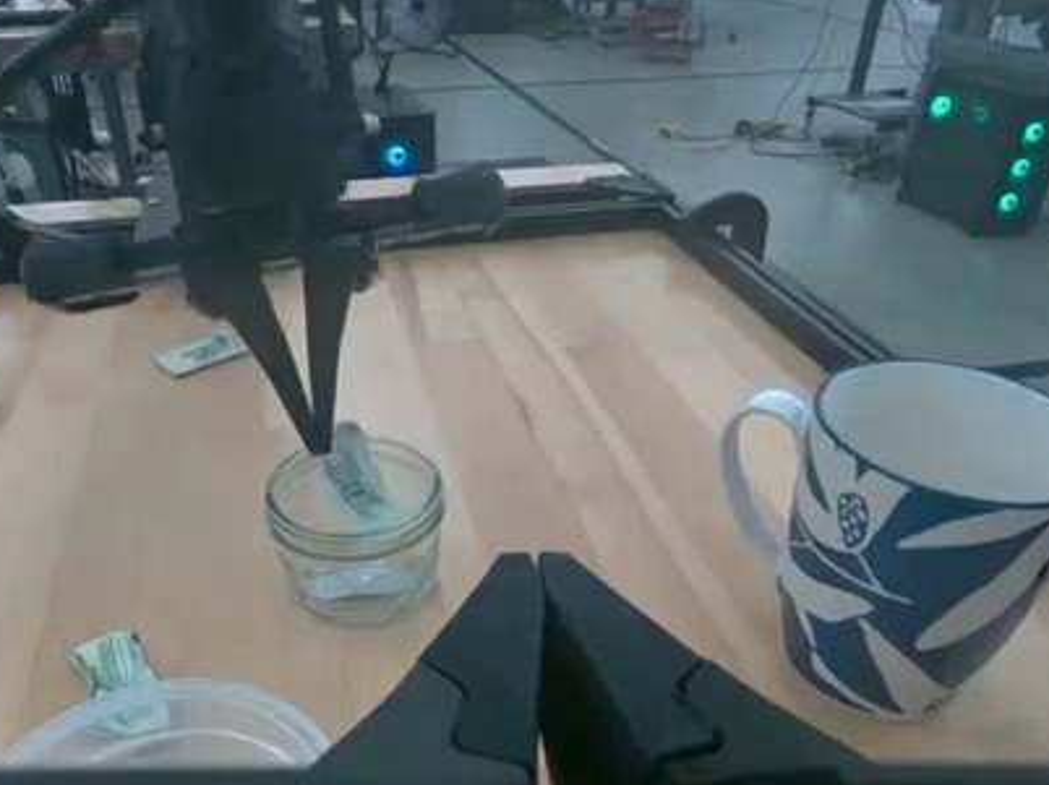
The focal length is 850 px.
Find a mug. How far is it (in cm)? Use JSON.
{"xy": [922, 554], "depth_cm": 25.4}
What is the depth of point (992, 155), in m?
3.242
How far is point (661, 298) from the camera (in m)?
0.615
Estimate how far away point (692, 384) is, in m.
0.513
